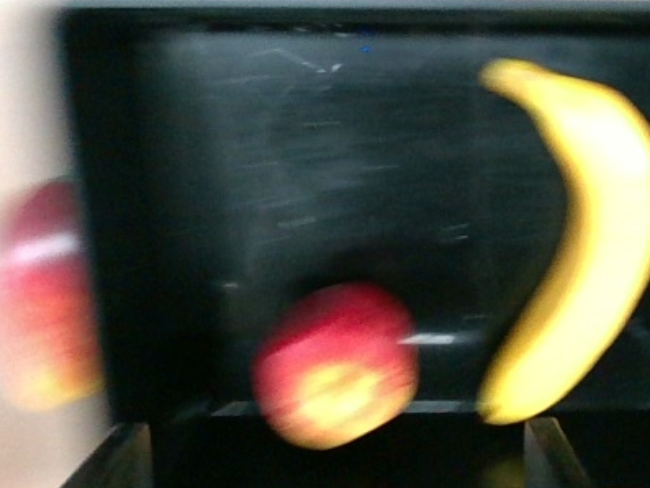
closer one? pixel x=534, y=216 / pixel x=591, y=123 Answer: pixel x=591, y=123
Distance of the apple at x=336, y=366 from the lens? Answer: 0.30 m
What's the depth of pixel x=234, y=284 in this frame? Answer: 0.36 m
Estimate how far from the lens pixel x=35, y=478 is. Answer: 0.42 m
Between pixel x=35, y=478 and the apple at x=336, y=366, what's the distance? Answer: 0.24 m
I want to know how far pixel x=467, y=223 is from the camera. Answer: 0.33 m
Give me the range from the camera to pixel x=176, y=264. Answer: 0.35 m
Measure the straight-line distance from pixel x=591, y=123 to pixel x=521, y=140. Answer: 0.04 m
